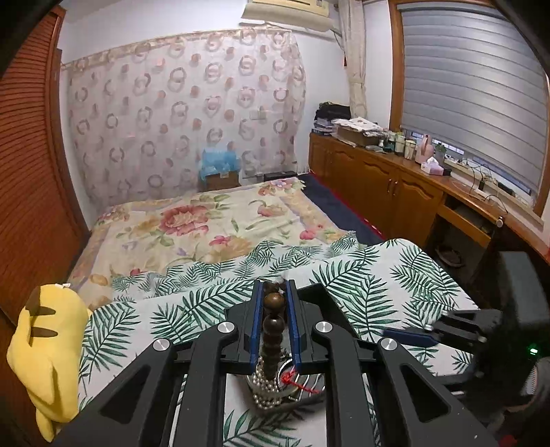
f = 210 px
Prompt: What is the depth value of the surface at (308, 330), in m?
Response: 0.078

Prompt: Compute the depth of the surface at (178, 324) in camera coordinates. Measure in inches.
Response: 10.4

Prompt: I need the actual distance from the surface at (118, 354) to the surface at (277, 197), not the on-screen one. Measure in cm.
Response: 115.1

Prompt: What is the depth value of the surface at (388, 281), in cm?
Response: 33.3

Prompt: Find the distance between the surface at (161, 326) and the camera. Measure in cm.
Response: 25.5

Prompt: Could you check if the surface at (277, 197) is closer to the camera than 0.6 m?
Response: No

